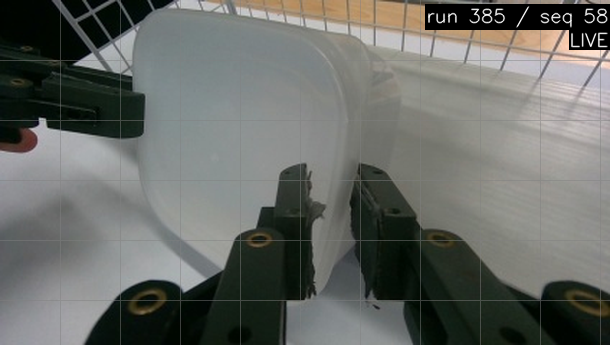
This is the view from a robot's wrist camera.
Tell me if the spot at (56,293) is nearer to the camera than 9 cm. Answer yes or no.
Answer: No.
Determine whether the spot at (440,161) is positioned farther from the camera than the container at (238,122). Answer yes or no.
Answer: Yes.
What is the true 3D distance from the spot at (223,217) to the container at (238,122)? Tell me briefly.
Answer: About 5.3 cm.
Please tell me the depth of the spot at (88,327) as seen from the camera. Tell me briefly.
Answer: That's 18.0 cm.
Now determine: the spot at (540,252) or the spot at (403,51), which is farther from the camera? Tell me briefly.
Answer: I'd go with the spot at (403,51).
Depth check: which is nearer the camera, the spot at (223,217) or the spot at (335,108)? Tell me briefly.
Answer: the spot at (335,108)
